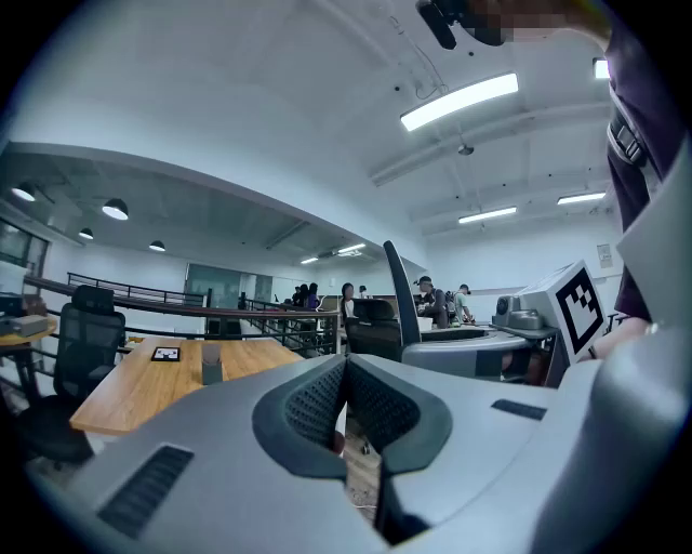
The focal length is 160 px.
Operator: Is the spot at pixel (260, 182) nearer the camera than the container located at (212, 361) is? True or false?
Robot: false
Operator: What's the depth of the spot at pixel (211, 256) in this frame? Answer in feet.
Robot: The spot at pixel (211, 256) sits about 15.7 ft away.
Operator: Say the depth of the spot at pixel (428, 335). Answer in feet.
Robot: Depth: 0.6 ft.
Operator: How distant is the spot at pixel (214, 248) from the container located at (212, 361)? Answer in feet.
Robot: About 19.9 ft apart.
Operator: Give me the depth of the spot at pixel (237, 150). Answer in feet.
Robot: 4.6 ft, roughly.
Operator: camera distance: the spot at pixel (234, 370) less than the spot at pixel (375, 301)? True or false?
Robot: true
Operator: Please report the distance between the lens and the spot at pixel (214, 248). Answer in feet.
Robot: 15.9 ft or so.
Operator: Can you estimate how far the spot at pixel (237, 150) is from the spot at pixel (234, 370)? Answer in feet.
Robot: About 7.1 ft, straight-line.
